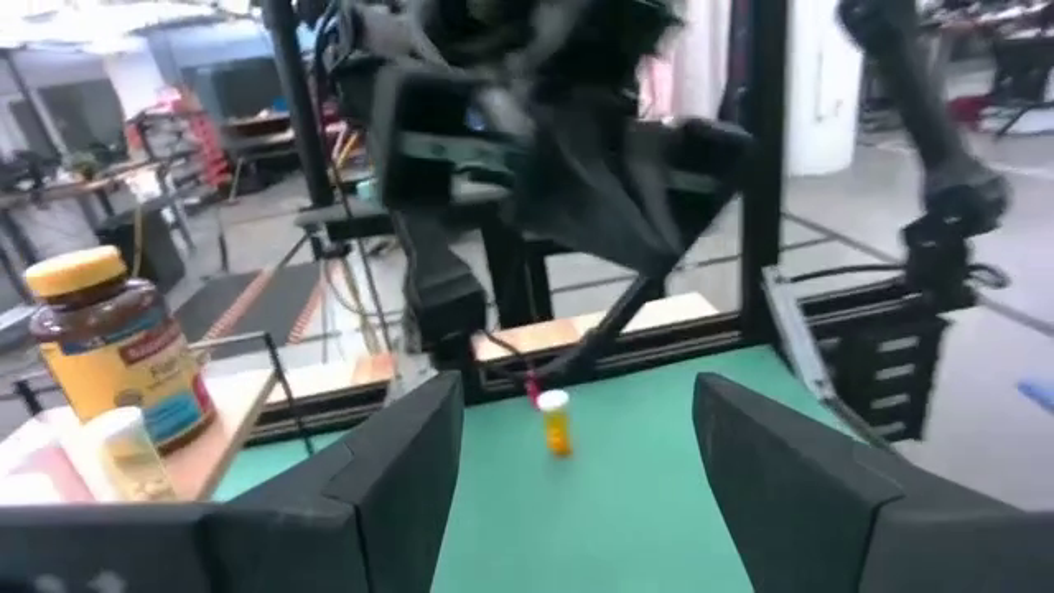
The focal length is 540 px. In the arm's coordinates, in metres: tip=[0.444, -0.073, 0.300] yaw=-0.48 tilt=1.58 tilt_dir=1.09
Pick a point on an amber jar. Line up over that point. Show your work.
Amber jar: at (121, 350)
Going straight down, the gripper lands: below the picture
Error right in the picture ≈ -0.273 m
Error up in the picture ≈ 0.198 m
Picture right, in the arm's axes = (cos(yaw), sin(yaw)) = (cos(-0.48), sin(-0.48)) = (0.887, -0.462)
Picture up, in the arm's axes = (-sin(yaw), cos(yaw)) = (0.462, 0.887)
Move = error right · picture right + error up · picture up = -0.273 · (0.887, -0.462) + 0.198 · (0.462, 0.887) = (-0.151, 0.302) m
Target = tip + move = (0.444, -0.073) + (-0.151, 0.302) = (0.293, 0.229) m
Distance to move = √((-0.151)² + 0.302²) = 0.338 m
Already lined up (within 0.02 m)? 0.338 ≥ 0.02, so no
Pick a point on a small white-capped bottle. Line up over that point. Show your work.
Small white-capped bottle: at (125, 457)
Going straight down, the gripper lands: below the picture
Error right in the picture ≈ -0.249 m
Error up in the picture ≈ 0.147 m
Picture right, in the arm's axes = (cos(yaw), sin(yaw)) = (cos(-0.48), sin(-0.48)) = (0.887, -0.462)
Picture up, in the arm's axes = (-sin(yaw), cos(yaw)) = (0.462, 0.887)
Move = error right · picture right + error up · picture up = -0.249 · (0.887, -0.462) + 0.147 · (0.462, 0.887) = (-0.153, 0.245) m
Target = tip + move = (0.444, -0.073) + (-0.153, 0.245) = (0.291, 0.172) m
Distance to move = √((-0.153)² + 0.245²) = 0.289 m
Already lined up (within 0.02 m)? 0.289 ≥ 0.02, so no
